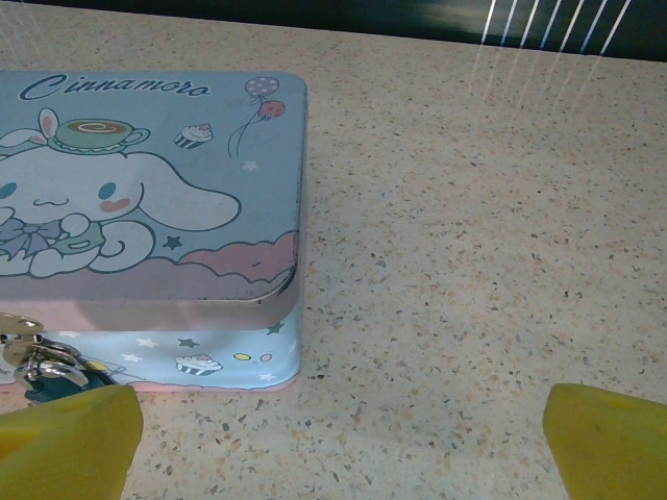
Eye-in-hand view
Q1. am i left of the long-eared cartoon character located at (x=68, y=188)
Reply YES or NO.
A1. NO

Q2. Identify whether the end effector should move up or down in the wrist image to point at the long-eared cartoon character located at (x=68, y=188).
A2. Up

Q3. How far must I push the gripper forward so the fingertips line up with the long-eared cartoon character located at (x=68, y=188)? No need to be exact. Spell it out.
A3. Sixty-eight millimetres

